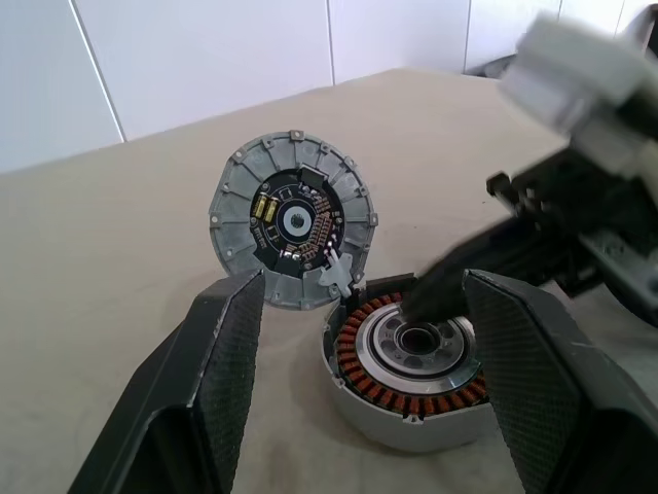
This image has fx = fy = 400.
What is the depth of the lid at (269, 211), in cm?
18.5
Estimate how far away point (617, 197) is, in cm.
13.9
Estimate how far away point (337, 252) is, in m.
0.189
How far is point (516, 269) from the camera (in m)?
0.162
